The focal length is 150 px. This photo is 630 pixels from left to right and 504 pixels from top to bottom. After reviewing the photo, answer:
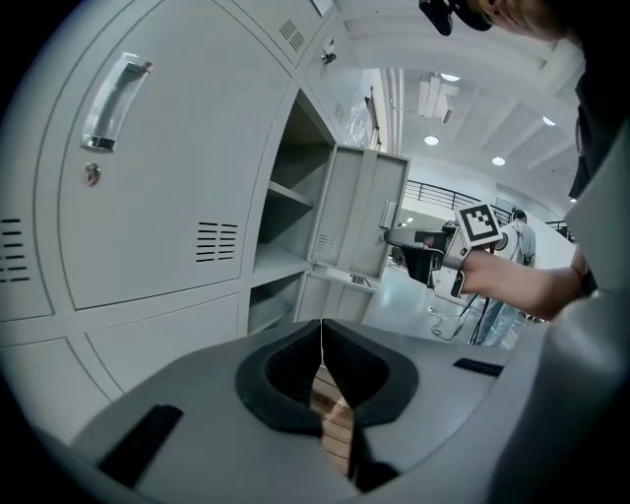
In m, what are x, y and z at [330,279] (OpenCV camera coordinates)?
(0.046, 0.109, 0.516)

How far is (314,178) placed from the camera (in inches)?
21.08

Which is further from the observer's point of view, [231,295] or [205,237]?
[231,295]

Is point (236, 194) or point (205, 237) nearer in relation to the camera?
point (205, 237)

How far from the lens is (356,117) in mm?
672

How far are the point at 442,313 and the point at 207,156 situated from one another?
110.26 inches

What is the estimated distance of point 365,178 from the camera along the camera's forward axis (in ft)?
1.48

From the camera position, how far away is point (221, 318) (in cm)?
24.5

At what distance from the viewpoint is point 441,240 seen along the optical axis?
0.20 meters

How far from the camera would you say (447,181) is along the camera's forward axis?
14.628 ft

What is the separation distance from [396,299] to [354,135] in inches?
85.91

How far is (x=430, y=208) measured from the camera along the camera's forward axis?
510.7cm

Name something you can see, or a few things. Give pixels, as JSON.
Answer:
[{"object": "handle", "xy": [114, 99]}]

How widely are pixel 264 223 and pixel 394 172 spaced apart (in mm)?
551

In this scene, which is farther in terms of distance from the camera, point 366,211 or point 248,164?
point 366,211

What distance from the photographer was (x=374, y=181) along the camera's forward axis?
0.45 meters

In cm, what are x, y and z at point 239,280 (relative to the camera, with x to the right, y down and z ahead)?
(-15.2, 6.2, 26.8)

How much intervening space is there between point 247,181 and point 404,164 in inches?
18.64
